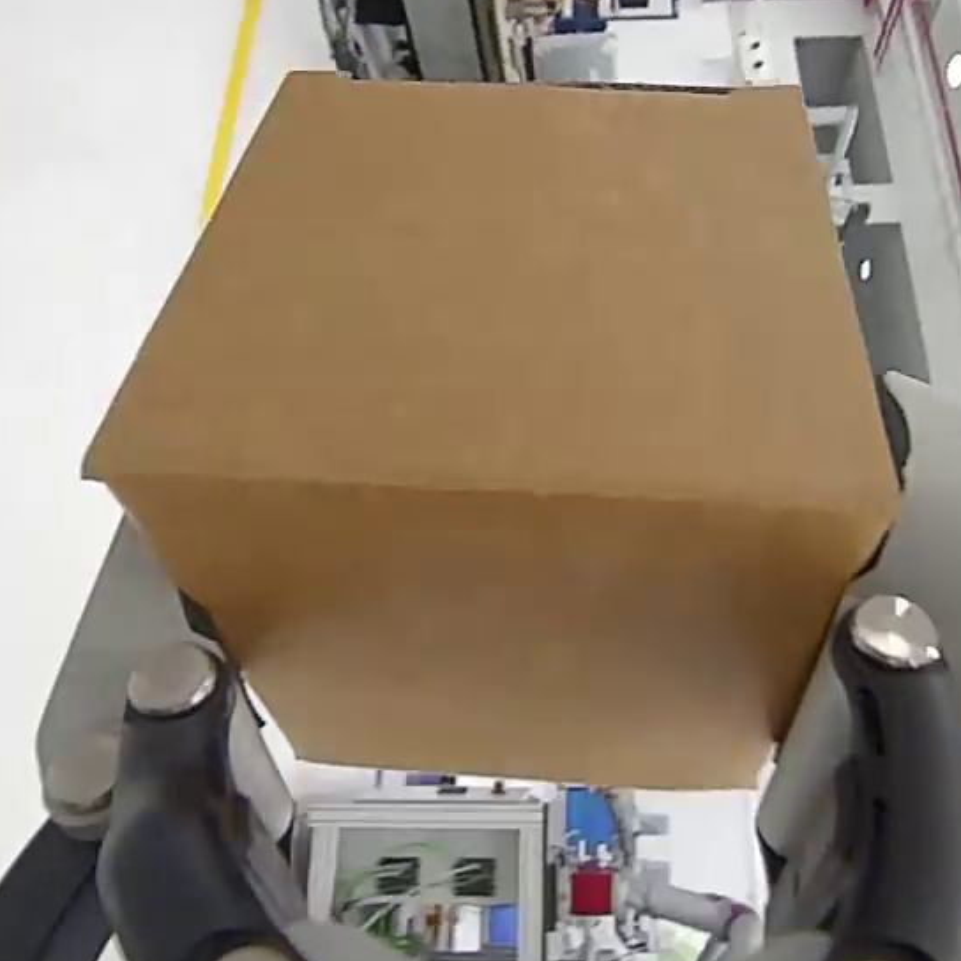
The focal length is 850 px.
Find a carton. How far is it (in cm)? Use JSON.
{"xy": [499, 424], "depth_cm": 8.4}
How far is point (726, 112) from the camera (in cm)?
11.9
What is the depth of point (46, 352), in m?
1.775
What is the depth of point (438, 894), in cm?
288.8
